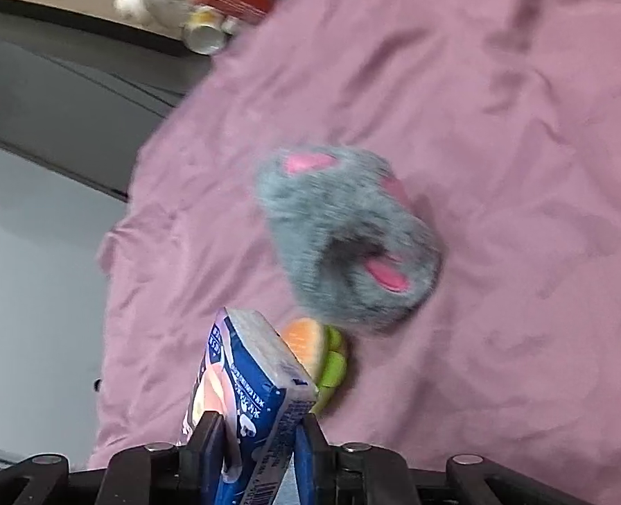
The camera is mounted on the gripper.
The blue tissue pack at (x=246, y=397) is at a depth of 12.7 cm.
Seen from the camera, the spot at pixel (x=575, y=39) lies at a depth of 23.4 cm.
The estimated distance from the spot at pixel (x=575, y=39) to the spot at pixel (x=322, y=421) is 25.5 cm.
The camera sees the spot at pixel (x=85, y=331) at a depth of 146.1 cm.
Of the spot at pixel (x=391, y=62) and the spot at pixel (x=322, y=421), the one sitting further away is the spot at pixel (x=391, y=62).
